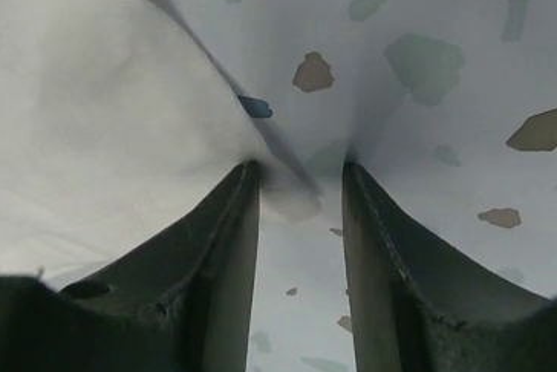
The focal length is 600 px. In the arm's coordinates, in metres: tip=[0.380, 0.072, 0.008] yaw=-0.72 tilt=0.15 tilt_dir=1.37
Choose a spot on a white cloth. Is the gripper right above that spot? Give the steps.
White cloth: pixel (9, 115)
Spot straight below the gripper: (297, 171)
Gap right in the picture ≈ -0.070 m
Gap up in the picture ≈ 0.013 m
Picture right, in the arm's axes = (cos(yaw), sin(yaw)) = (cos(-0.72), sin(-0.72)) = (0.752, -0.659)
Picture up, in the arm's axes = (-sin(yaw), cos(yaw)) = (0.659, 0.752)
Move = gap right × picture right + gap up × picture up = -0.070 × (0.752, -0.659) + 0.013 × (0.659, 0.752) = (-0.044, 0.056) m
Target = tip + move = (0.380, 0.072) + (-0.044, 0.056) = (0.336, 0.128) m
Length of the move = √((-0.044)² + 0.056²) = 0.071 m
Lined up (within 0.02 m)? 0.071 ≥ 0.02, so no
